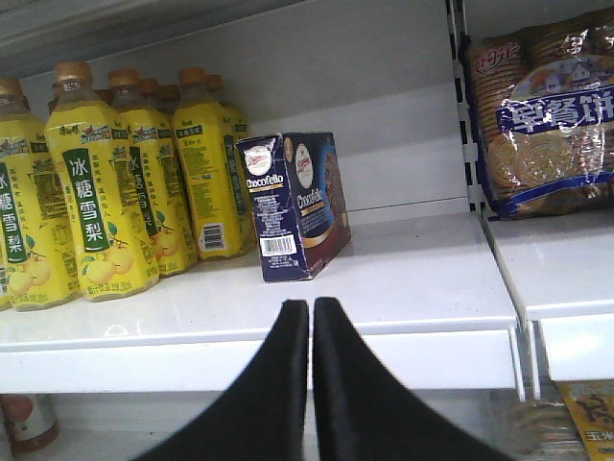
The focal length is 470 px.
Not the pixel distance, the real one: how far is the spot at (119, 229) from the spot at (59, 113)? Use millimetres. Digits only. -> 113
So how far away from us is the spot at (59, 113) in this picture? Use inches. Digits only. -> 16.4
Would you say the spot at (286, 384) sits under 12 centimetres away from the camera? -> yep
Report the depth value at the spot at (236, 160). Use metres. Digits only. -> 0.557
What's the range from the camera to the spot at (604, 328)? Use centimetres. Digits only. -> 22.0
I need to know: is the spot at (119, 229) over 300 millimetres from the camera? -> yep
